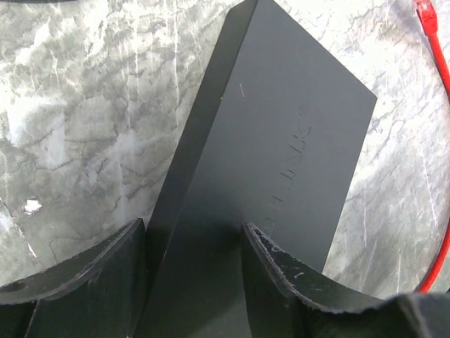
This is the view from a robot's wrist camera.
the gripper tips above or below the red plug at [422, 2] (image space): below
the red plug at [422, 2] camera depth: 9.4 in
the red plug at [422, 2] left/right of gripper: right
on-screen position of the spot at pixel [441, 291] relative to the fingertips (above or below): below
